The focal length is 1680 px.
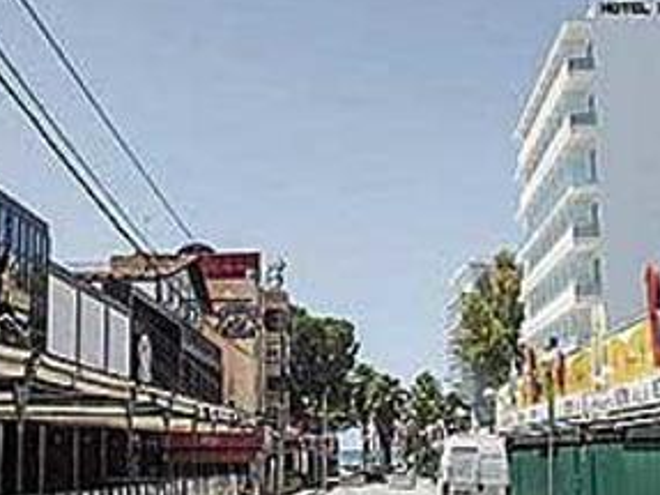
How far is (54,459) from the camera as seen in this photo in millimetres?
47428

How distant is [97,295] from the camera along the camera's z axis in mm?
60425

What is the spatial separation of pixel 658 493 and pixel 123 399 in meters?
10.5

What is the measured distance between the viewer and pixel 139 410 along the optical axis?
39085mm

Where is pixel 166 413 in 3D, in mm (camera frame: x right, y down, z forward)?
(-3997, 4064, 41389)

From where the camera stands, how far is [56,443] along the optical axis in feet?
159

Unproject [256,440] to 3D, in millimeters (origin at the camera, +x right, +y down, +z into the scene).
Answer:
(-3378, 8922, 77748)

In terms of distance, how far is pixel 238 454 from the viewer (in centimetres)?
7685

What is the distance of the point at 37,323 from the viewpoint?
4956 centimetres

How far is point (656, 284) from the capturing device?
1327 inches

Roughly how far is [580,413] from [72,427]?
13745mm

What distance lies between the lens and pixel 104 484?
109ft

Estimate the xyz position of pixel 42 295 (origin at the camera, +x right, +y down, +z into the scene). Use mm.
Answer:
(-8582, 1440, 50486)

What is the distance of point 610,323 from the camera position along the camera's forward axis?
75473 millimetres

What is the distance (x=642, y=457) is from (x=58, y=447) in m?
20.4
